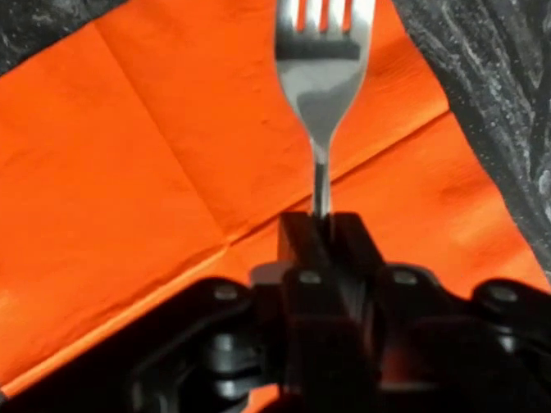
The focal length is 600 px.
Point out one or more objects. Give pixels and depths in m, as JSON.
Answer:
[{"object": "silvery fork", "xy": [321, 72], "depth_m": 0.176}]

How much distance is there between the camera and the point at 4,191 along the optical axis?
26.6 centimetres

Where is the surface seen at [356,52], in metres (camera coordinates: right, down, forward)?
(0.023, -0.044, 0.175)

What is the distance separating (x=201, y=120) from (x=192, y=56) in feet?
0.098

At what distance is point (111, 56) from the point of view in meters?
0.268

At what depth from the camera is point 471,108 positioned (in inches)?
11.83

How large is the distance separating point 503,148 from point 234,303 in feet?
0.743

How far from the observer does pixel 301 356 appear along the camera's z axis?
0.096 metres

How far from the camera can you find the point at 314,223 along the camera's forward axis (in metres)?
0.168

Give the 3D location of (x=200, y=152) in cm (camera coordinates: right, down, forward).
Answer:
(-3.5, -2.5, 27.7)

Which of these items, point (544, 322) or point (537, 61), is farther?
point (537, 61)

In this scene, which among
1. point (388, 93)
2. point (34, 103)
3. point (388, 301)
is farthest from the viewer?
point (388, 93)

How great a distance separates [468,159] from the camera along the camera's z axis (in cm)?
30.1

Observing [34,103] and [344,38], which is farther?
[34,103]

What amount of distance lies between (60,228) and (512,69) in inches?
9.01

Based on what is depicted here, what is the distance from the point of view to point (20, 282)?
27.0cm

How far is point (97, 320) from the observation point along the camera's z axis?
0.911ft

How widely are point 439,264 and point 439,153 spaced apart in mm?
54
